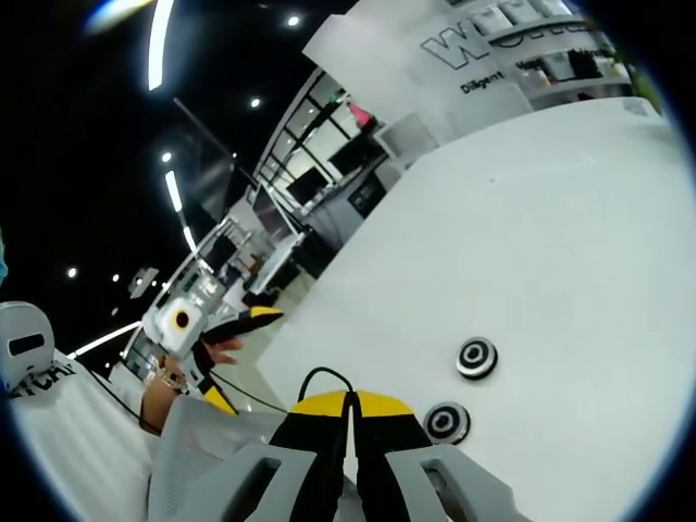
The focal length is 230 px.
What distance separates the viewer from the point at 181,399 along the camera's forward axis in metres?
0.236

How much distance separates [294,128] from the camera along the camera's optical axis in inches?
136.99

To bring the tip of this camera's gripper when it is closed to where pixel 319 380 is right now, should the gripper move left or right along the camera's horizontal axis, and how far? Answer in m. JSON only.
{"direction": "left", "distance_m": 0.055}

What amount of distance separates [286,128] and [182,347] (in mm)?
4504

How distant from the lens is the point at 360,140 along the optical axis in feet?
9.388

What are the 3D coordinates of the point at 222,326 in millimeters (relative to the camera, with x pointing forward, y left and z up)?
(294, 188, -71)

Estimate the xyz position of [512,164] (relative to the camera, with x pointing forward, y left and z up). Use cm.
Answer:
(39.5, -38.3, 26.8)

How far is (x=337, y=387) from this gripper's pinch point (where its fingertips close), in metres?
0.209

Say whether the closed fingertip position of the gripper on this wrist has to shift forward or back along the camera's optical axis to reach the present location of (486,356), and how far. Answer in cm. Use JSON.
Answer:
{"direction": "forward", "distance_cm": 5.3}

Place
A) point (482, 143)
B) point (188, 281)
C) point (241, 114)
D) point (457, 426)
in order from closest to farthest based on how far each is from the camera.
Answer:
point (457, 426) < point (482, 143) < point (241, 114) < point (188, 281)

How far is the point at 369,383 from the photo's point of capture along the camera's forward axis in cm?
27.8

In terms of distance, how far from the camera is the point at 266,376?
1.551 ft

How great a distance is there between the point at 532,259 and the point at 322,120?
3.943m

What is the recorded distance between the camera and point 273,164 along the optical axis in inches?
172.97

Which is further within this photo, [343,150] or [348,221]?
[343,150]

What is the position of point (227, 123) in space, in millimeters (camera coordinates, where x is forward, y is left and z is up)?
(2512, 1846, 2325)

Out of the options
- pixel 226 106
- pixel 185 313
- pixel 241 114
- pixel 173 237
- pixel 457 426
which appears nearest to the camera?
pixel 457 426

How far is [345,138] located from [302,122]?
87.2 cm

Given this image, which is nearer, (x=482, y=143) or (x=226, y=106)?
(x=482, y=143)

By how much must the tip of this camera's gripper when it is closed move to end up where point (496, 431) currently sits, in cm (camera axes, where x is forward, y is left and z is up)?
(0.8, -12.0, -6.8)

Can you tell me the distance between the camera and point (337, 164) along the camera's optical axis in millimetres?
3390

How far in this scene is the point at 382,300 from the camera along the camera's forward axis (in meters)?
0.395

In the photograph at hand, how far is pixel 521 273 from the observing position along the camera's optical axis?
226 millimetres

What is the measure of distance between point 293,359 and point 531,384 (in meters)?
0.428

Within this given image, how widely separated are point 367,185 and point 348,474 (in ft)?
7.723

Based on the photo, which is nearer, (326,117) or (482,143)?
(482,143)

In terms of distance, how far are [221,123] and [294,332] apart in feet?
11.504
